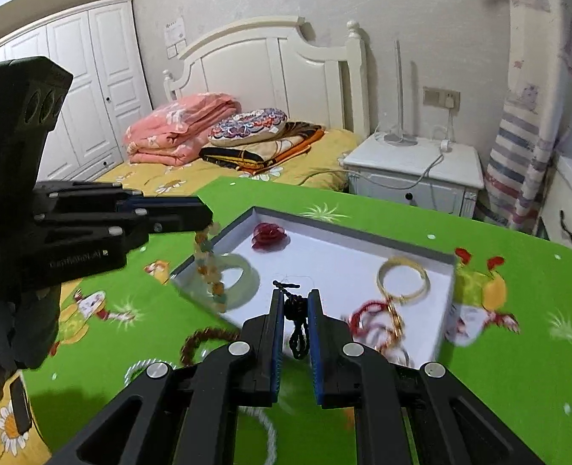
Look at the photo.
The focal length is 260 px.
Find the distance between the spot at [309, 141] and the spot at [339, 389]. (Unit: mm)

1149mm

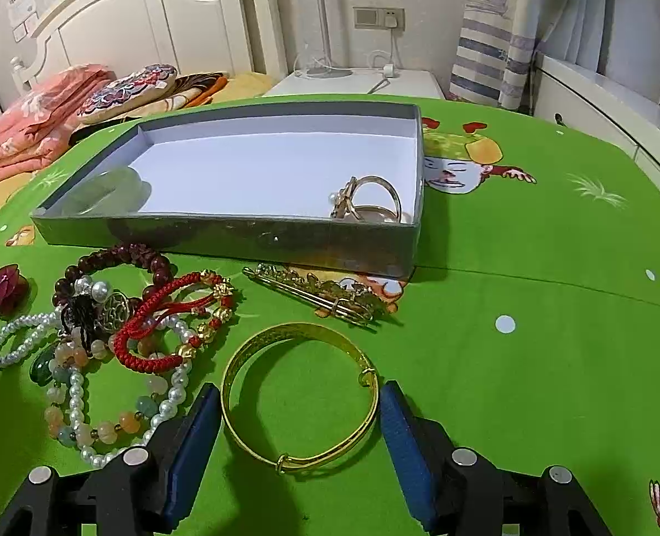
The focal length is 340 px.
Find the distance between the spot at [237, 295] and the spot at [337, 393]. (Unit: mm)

71mm

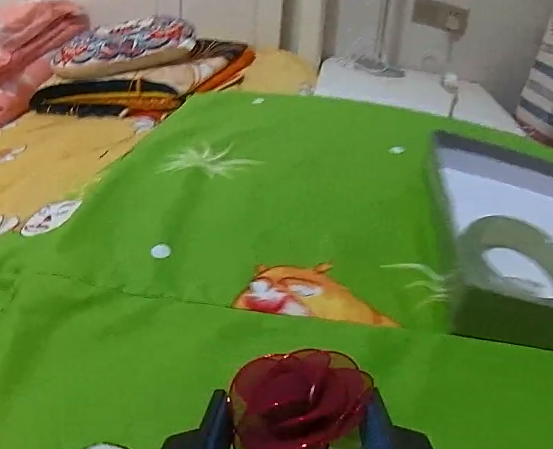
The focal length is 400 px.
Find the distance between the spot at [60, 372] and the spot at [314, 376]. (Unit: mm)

113mm

